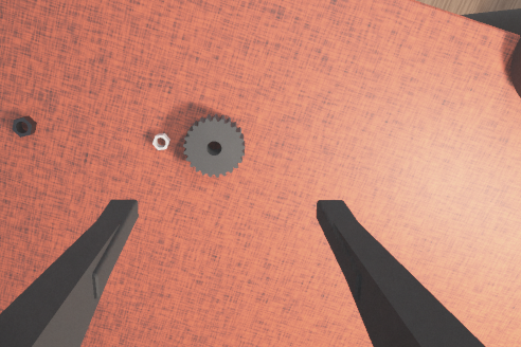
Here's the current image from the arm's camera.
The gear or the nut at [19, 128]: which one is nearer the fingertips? gear
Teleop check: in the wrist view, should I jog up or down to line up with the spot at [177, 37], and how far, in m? up: 0.05
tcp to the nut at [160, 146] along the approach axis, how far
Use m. 0.20
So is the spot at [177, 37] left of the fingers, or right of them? left
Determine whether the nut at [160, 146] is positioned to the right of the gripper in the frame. no
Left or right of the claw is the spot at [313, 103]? right
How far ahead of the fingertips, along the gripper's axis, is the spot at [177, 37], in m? 0.20
